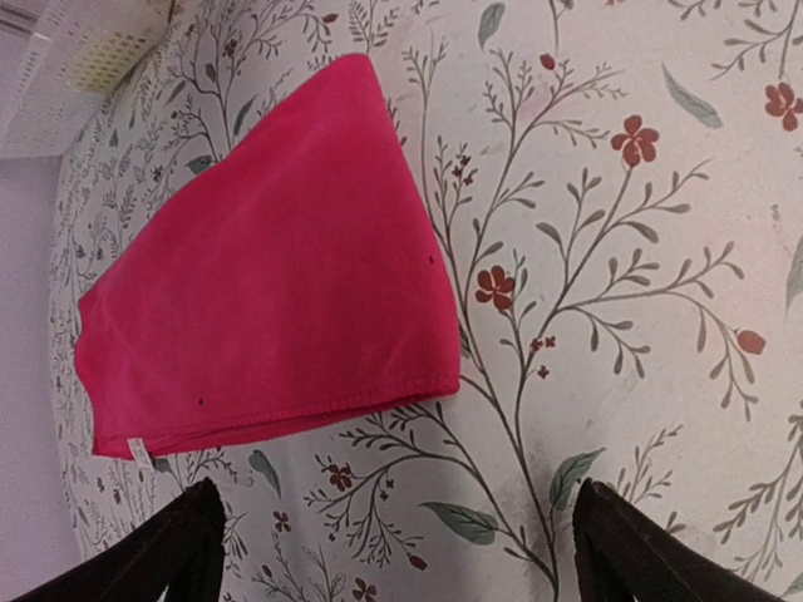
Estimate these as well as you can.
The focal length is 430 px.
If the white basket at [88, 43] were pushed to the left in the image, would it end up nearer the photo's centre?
no
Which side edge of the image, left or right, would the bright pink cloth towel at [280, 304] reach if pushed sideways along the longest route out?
right
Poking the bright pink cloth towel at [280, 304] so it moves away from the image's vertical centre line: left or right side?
right
